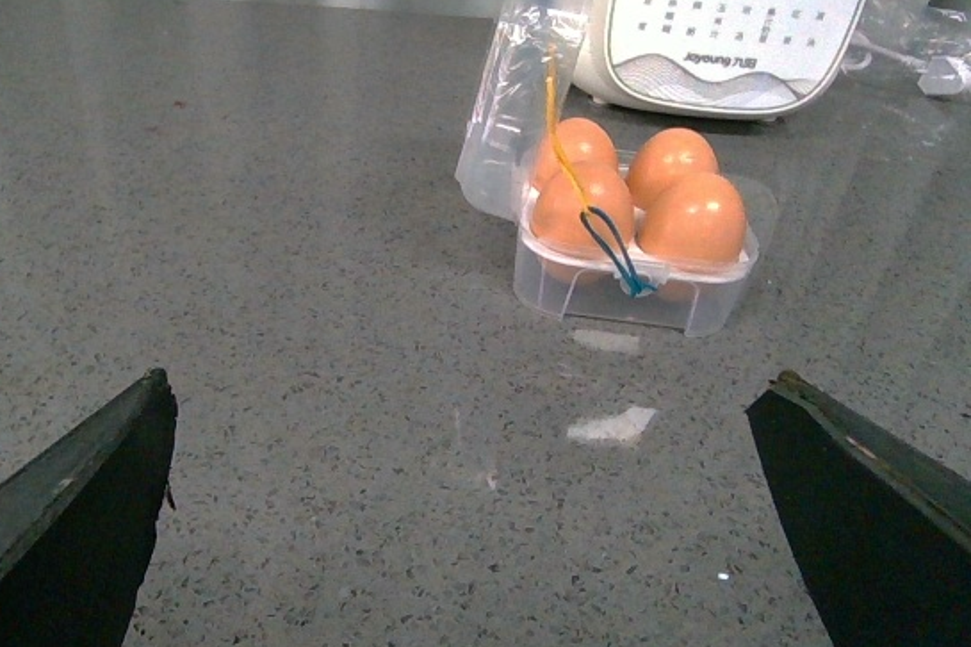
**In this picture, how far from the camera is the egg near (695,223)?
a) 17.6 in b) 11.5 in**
b)

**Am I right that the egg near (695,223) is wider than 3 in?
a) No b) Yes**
a)

